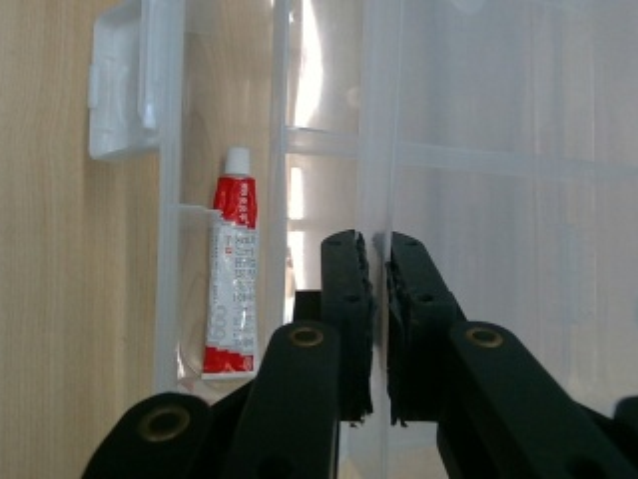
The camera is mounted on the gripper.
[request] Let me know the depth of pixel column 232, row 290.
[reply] 25.2 cm
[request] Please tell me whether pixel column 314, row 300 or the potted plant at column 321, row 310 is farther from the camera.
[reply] I can't answer that: there isn't a potted plant in the photo.
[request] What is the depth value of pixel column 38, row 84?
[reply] 24.1 cm
